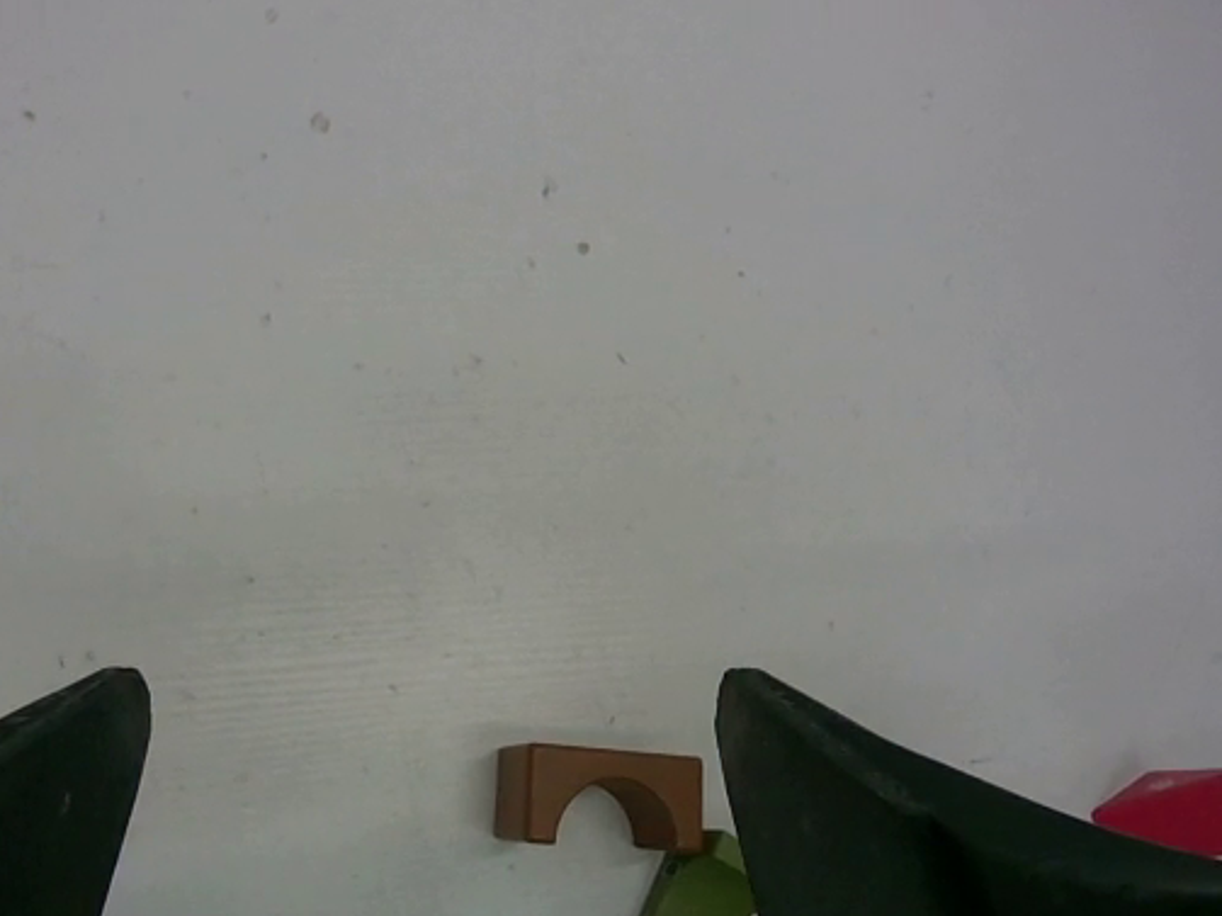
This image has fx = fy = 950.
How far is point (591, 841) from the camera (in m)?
0.316
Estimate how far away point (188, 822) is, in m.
0.278
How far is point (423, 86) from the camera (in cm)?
36.3
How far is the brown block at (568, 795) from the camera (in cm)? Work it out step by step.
Physical span ≈ 6.5 cm
Opposite edges: (496, 790), (700, 804)
Span in pixels = √((700 - 496)² + (804 - 790)²) = 204 px
Depth = focal length × physical span / span in pixels = 950 × 6.5 / 204 = 30.3 cm
